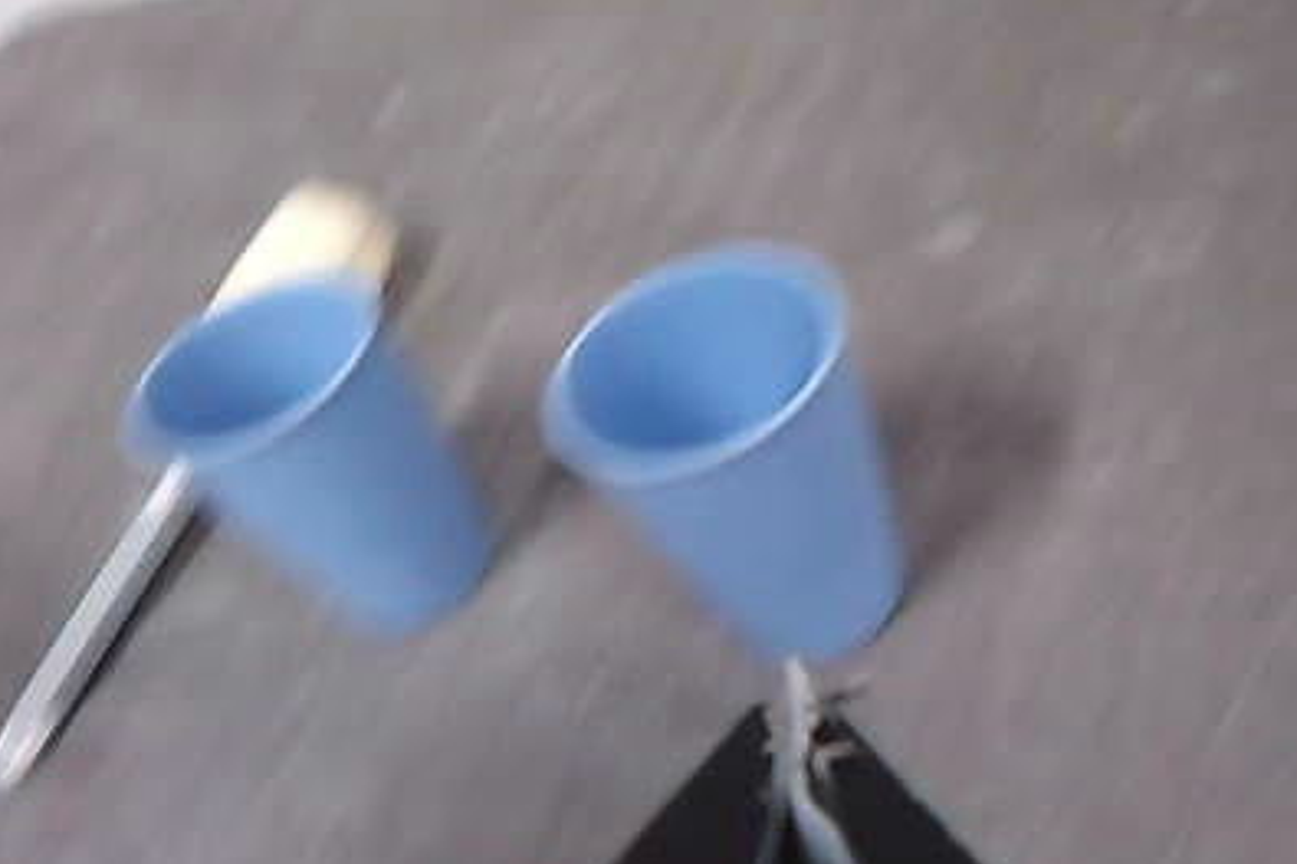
Query: need width of the cup at (701, 399)
[A] 151 mm [B] 74 mm [C] 18 mm [D] 36 mm
Result: [B] 74 mm
Query: What's the range from the camera to the cup at (701, 399)?
[A] 444 mm [B] 239 mm
Result: [A] 444 mm
Query: Determine the length of the cup at (701, 399).
[A] 229 mm [B] 115 mm
Result: [B] 115 mm
